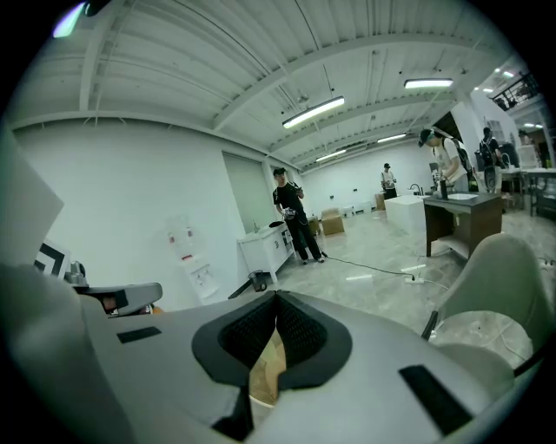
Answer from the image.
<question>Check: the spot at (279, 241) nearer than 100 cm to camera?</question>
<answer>no</answer>
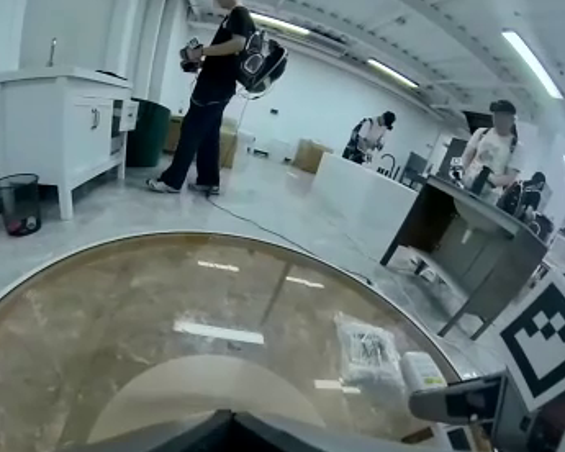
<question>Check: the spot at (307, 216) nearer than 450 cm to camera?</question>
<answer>yes</answer>
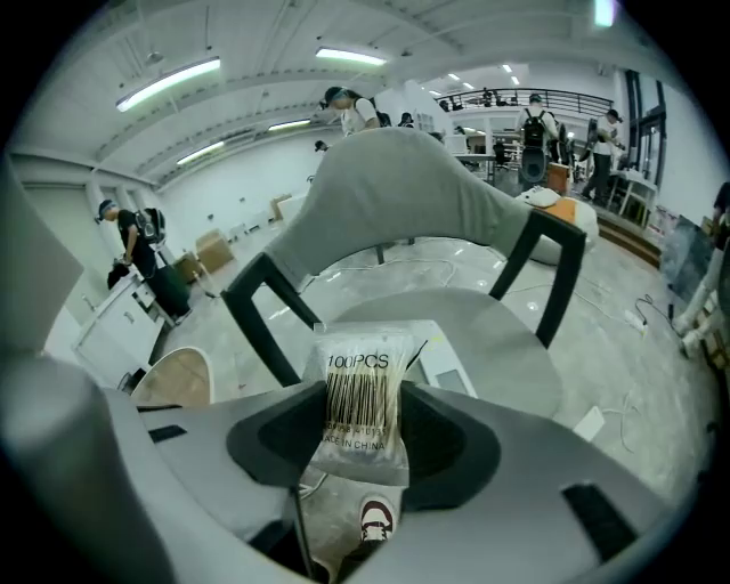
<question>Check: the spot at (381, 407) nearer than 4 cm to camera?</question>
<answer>no</answer>
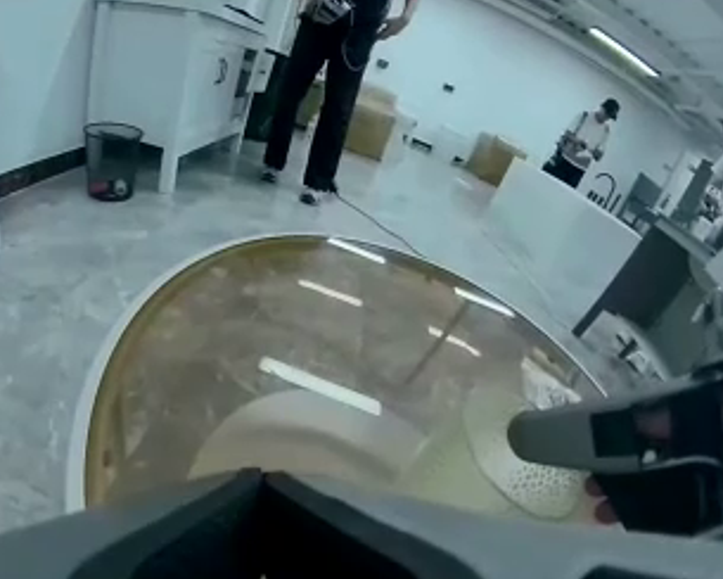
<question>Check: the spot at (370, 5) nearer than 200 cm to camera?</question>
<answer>yes</answer>
